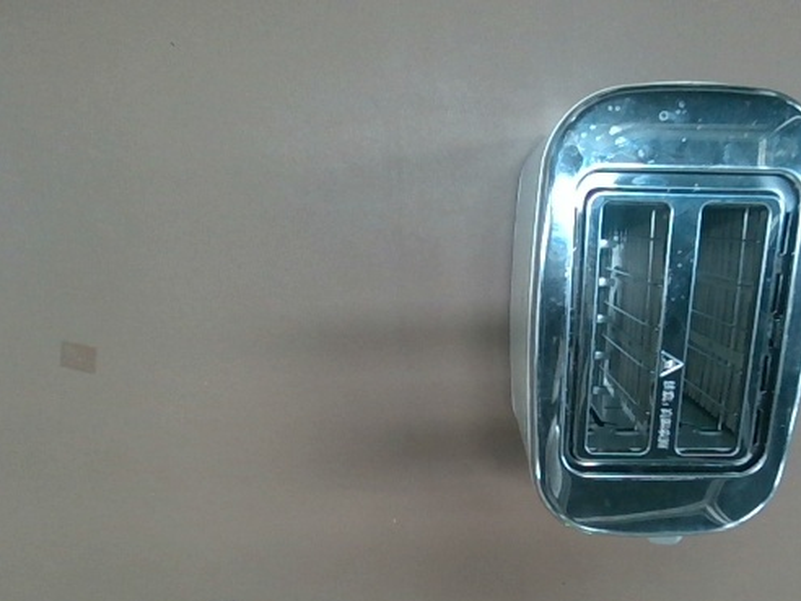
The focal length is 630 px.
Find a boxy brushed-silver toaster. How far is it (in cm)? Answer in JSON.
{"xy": [671, 311], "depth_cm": 34.2}
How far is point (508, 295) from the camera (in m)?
0.52
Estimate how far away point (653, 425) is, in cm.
35.9
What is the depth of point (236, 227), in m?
0.50
